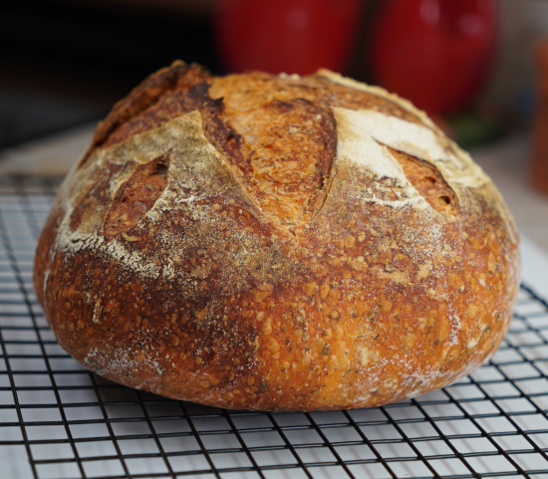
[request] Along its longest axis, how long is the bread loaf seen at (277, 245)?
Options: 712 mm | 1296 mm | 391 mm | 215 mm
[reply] 215 mm
